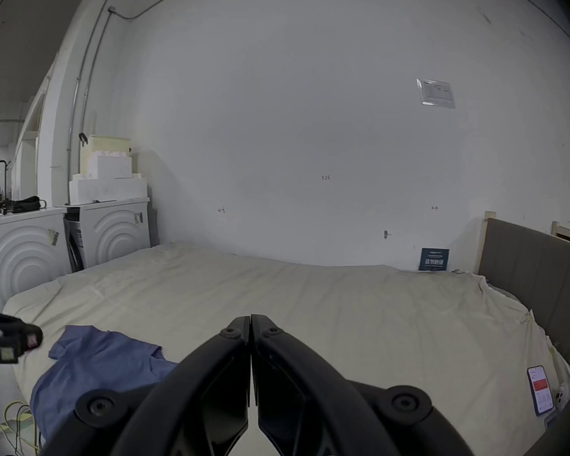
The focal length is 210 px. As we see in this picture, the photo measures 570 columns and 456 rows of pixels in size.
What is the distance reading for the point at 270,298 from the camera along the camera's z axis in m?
0.743

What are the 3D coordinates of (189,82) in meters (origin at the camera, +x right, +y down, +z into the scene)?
(-0.659, -1.071, 1.219)

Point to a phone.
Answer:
(541, 388)

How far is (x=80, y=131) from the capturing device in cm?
123.1

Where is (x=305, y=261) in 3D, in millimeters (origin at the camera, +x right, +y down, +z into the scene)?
(117, 189, 1212)

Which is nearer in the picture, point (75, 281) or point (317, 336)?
point (317, 336)

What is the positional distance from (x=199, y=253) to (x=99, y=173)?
2.751 ft

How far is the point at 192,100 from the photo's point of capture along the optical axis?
1239 millimetres

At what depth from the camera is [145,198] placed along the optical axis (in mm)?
1323

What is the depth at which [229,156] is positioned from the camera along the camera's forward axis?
4.062 feet

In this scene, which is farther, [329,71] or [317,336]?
[329,71]

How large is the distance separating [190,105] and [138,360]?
1.520 meters

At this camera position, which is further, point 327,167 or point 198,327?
point 327,167

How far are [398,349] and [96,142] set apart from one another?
6.318ft

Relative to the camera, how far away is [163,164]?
4.579 ft

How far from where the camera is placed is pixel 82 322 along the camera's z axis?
0.410 metres

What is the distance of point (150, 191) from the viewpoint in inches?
58.00

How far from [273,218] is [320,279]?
0.467 metres

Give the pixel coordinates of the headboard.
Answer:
[538, 272]
